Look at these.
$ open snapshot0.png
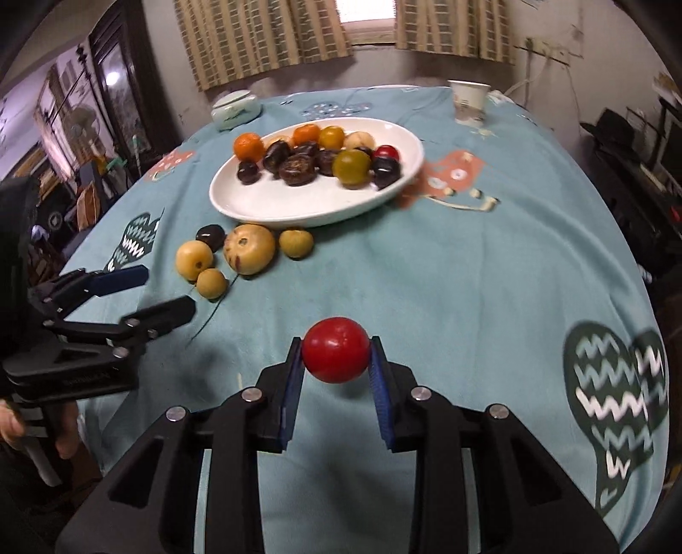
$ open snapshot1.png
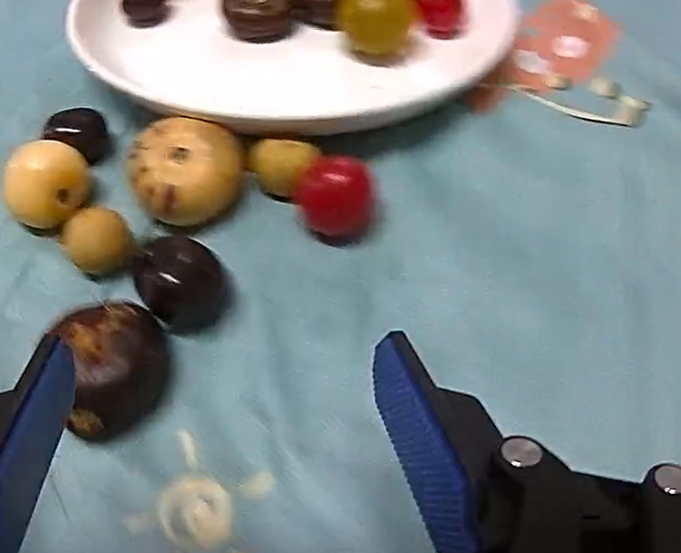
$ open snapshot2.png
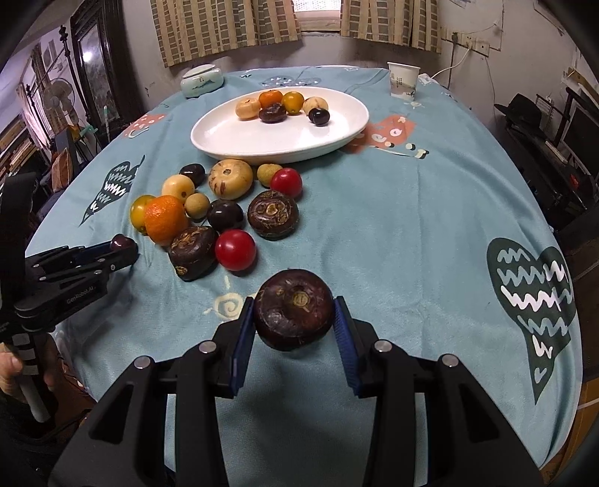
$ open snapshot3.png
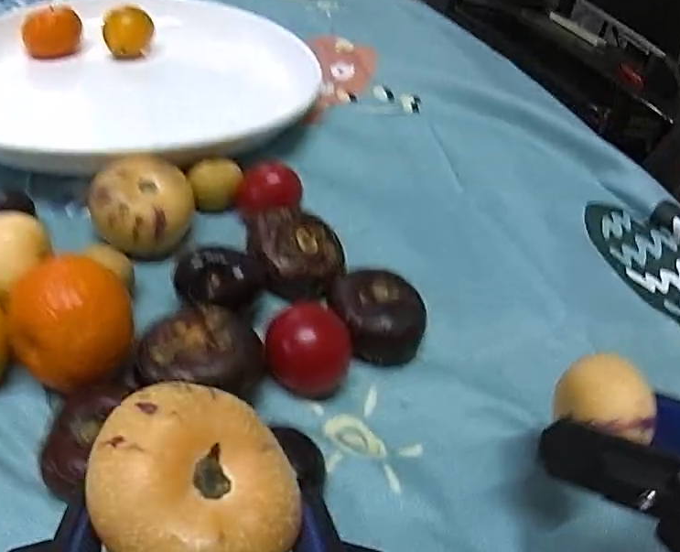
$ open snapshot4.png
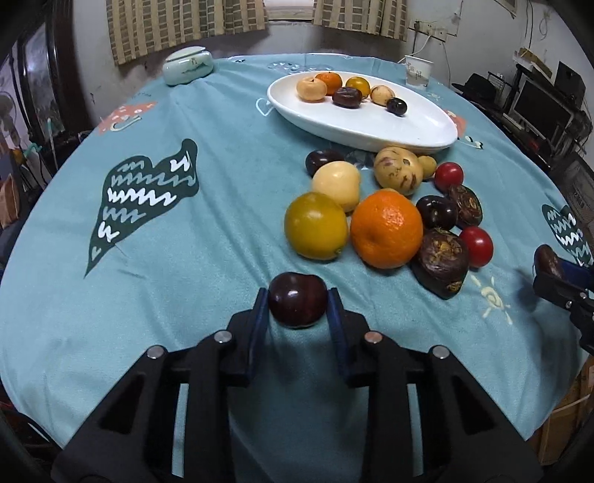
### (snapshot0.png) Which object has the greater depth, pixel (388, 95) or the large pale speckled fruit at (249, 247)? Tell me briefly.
My answer is pixel (388, 95).

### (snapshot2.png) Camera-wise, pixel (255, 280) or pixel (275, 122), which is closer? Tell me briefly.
That's pixel (255, 280).

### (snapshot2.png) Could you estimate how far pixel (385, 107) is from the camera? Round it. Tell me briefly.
34cm or so.

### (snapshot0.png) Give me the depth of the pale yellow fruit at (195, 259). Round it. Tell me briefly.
The camera is 21cm from the pale yellow fruit at (195, 259).

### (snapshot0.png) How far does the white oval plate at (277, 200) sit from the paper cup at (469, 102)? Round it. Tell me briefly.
roughly 36cm

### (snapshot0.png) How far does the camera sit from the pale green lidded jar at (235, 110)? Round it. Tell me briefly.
Looks like 52cm.

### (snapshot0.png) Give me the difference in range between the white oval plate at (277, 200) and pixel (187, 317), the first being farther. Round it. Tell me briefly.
The gap is 13cm.

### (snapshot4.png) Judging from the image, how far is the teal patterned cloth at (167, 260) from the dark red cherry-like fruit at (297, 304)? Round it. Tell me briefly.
Best guess: 10cm.

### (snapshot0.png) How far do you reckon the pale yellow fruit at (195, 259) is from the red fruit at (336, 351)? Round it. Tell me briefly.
Roughly 18cm.

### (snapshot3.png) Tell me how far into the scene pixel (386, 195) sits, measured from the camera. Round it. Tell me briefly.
31cm, roughly.

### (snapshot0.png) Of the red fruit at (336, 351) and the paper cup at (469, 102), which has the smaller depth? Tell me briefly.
That's the red fruit.

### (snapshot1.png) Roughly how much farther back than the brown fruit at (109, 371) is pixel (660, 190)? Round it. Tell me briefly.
Roughly 7cm farther from the camera.

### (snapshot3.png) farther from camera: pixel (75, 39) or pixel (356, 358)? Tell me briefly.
Looks like pixel (75, 39).

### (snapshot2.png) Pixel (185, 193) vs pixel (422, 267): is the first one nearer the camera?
no

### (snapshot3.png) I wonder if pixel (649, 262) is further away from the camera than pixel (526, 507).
yes

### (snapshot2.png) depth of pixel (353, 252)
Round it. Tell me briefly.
Its depth is about 18cm.

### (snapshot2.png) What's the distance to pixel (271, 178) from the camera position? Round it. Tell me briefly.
Looks like 22cm.

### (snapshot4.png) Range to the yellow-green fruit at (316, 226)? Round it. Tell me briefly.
It's about 12cm away.

